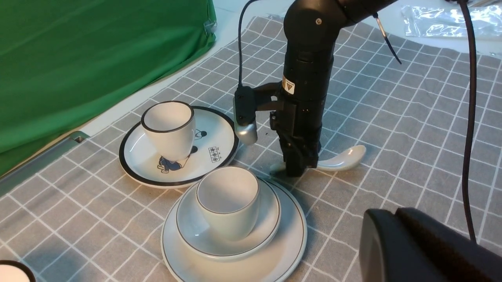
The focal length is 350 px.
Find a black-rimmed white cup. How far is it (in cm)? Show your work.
Pixel: (168, 120)
Edges: (160, 102), (186, 157)
Span in pixels = sqrt((186 - 160)^2 + (157 - 102)^2) = 61 px
Actual span: about 9.3 cm
Depth = focal length * actual span / span in pixels = 350 * 9.3 / 61 = 53.4 cm
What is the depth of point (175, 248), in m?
0.432
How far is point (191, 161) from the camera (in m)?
0.561
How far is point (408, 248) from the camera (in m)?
0.091
